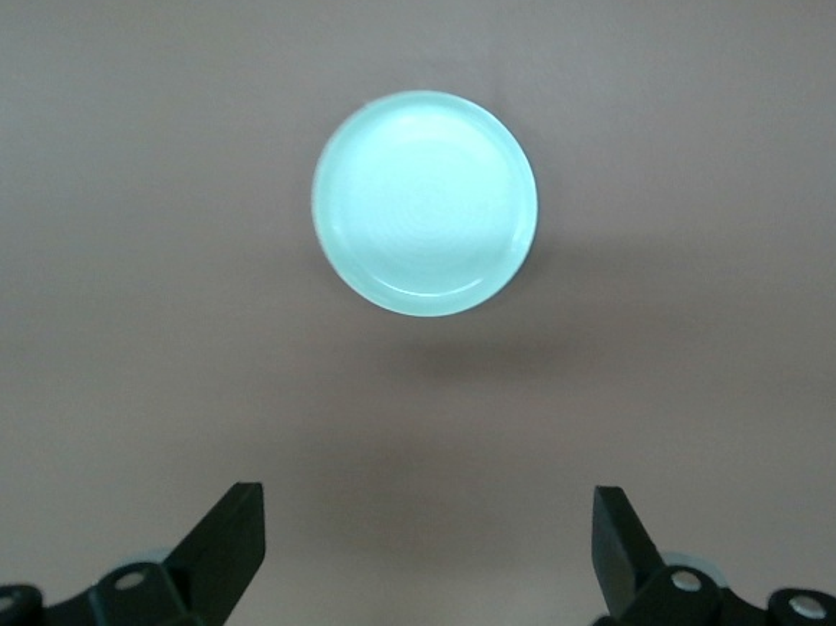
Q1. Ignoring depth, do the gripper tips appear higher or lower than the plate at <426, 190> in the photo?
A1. Lower.

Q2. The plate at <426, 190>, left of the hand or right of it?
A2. Left.

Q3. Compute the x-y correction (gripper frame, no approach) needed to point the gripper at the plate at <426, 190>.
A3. Left: 0.9 in, then up: 4.6 in.

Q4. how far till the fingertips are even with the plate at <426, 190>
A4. 12.4 in.

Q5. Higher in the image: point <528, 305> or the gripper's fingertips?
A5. Point <528, 305>.

